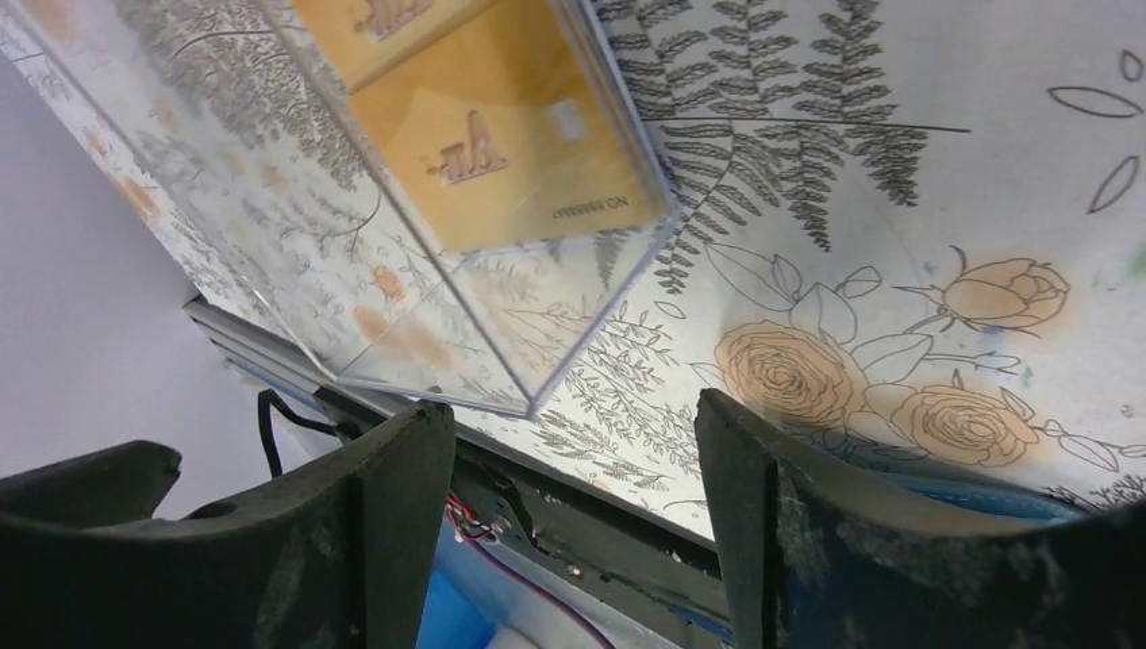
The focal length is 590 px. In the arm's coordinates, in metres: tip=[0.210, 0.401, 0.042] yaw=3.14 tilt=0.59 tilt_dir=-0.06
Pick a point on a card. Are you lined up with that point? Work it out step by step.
Card: at (487, 122)
Where the gripper would land: (648, 312)
Error right in the image ≈ -0.045 m
Error up in the image ≈ 0.051 m
Image right, in the arm's axes = (cos(yaw), sin(yaw)) = (cos(3.14), sin(3.14)) = (-1.000, 0.002)
Image up, in the arm's axes = (-sin(yaw), cos(yaw)) = (-0.002, -1.000)
Move = error right × image right + error up × image up = -0.045 × (-1.000, 0.002) + 0.051 × (-0.002, -1.000) = (0.045, -0.051) m
New position = tip + move = (0.210, 0.401) + (0.045, -0.051) = (0.255, 0.350) m
Distance to move = √(0.045² + (-0.051)²) = 0.068 m
Lined up (within 0.02 m)? 0.068 ≥ 0.02, so no
